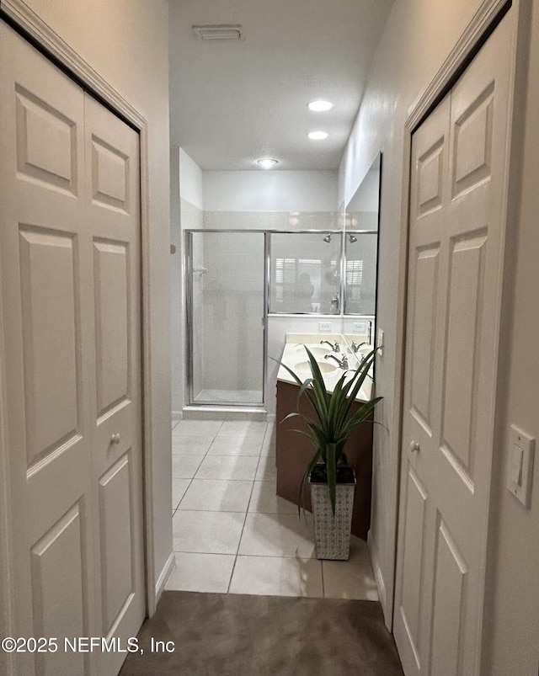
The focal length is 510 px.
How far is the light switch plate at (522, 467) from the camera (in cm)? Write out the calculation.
Edges: (522, 430), (518, 502)
Actual span ~ 12.8 cm
Apparent span = sqrt((522 - 518)**2 + (502 - 430)**2) = 72 px
Distance from the camera = focal length * actual span / apparent span = 510 * 12.8 / 72 = 90.7 cm
